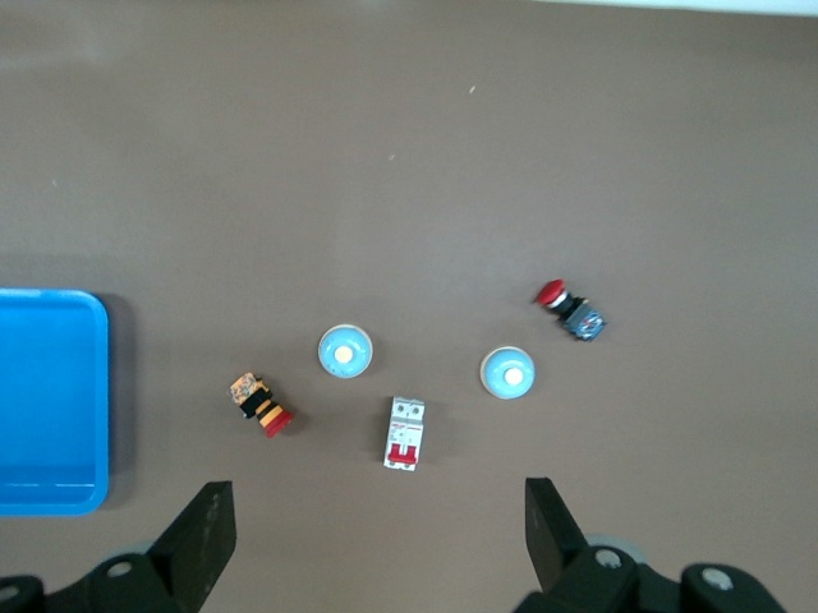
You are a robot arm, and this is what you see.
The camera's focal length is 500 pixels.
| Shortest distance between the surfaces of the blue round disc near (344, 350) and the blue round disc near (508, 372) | 13.1 centimeters |
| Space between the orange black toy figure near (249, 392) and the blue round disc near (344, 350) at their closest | 6.7 centimeters |
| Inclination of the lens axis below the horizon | 88° |
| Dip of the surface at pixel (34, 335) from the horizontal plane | 1° |
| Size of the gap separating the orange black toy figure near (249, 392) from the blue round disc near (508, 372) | 22.7 centimeters |
